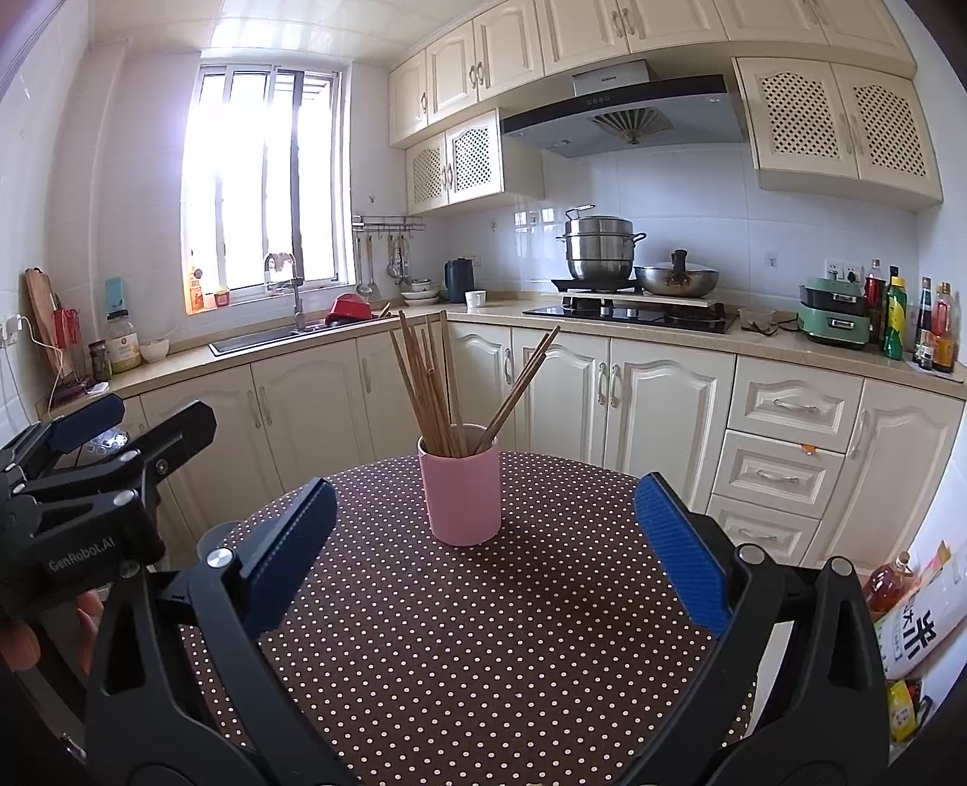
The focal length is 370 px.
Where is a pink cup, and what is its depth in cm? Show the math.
Location: (460, 495)
Opposite edges: (424, 492), (501, 492)
Span in the image = 501 - 424 = 77 px
Physical span: about 7.0 cm
Distance from the camera = focal length * physical span / span in the image = 370 * 7.0 / 77 = 33.6 cm
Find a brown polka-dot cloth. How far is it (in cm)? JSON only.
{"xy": [483, 634], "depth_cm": 23.3}
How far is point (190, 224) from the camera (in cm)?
112.2
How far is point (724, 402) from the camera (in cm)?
83.2
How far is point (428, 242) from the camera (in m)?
2.050
